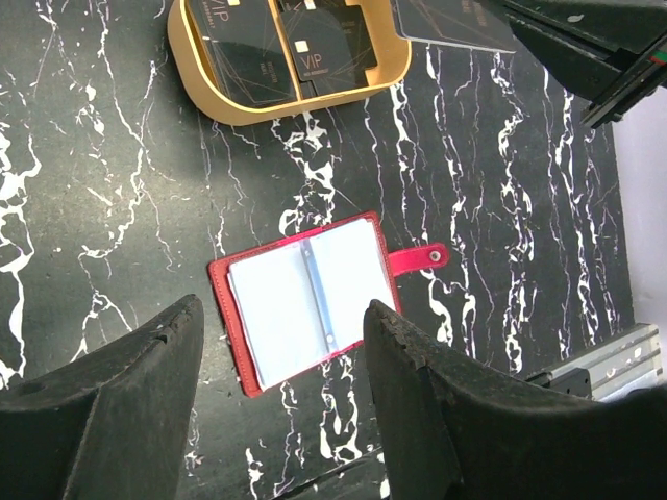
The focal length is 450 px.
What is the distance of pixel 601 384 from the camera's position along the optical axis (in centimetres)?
61.6

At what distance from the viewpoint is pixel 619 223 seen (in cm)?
65.7

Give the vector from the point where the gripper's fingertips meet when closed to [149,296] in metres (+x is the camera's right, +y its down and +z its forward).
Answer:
(-0.105, 0.012, 0.141)

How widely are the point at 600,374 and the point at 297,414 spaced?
45.8cm

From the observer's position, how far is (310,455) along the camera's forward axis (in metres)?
0.356

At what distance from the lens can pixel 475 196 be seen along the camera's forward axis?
1.589 ft

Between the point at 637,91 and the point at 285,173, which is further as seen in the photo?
the point at 285,173

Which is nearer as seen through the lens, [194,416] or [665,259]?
[194,416]

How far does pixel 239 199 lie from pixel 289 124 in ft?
0.251

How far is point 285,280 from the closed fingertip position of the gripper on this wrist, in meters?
0.189

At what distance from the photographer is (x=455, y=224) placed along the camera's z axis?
464 mm

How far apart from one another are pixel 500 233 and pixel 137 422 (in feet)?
1.569

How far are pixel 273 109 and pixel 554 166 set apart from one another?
1.339ft

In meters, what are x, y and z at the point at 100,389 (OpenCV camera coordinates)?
(-0.038, 0.023, 0.070)

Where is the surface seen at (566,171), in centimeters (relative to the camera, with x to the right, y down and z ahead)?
(28.6, -9.7, 58.6)

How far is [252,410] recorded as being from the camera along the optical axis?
32.9 centimetres

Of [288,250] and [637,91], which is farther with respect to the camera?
[288,250]

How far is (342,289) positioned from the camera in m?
0.368

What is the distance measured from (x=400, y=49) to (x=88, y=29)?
0.240 metres

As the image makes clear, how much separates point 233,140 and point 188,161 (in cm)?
4.0

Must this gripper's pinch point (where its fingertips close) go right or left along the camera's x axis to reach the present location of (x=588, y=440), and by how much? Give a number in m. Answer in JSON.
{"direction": "right", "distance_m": 0.042}

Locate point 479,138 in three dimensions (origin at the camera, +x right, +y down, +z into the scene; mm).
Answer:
(152, -118, 491)

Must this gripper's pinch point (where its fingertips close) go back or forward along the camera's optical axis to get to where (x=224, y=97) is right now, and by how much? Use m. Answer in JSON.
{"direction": "forward", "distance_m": 0.133}

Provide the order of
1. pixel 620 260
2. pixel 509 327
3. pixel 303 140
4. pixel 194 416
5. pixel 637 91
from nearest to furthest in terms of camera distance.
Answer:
pixel 637 91 → pixel 194 416 → pixel 303 140 → pixel 509 327 → pixel 620 260

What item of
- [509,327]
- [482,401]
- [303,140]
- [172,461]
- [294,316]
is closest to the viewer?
[482,401]

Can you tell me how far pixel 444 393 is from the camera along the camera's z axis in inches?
3.00

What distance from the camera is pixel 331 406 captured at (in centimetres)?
37.0
